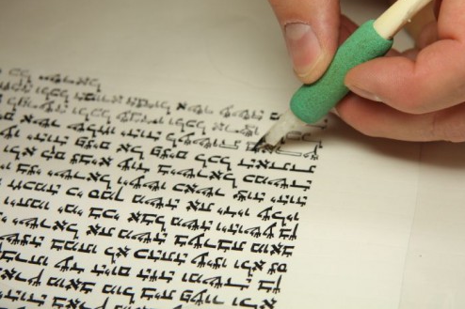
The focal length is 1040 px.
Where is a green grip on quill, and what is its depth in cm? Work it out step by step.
Location: (337, 72)
Edge pixels: (298, 117), (376, 32)
Span in pixels = √((376 - 298)² + (117 - 32)²) = 115 px
Physical span ≈ 3.5 cm
Depth = focal length · physical span / span in pixels = 1040 · 3.5 / 115 = 31.7 cm
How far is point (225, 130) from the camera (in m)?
0.342
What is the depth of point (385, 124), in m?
0.323
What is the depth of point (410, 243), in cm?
30.7
